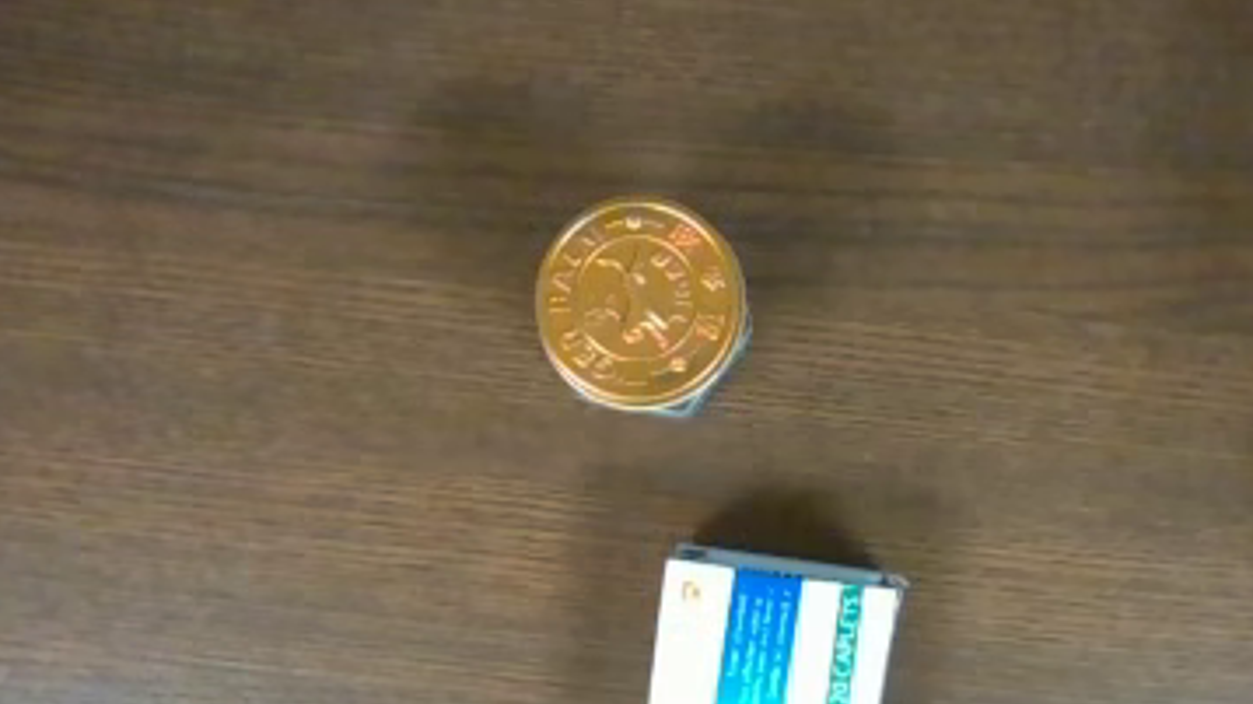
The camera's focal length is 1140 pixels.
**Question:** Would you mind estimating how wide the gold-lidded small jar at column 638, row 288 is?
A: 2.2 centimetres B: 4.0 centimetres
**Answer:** B

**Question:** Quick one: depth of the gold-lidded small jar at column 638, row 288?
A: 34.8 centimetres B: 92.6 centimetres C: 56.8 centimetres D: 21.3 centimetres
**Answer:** D

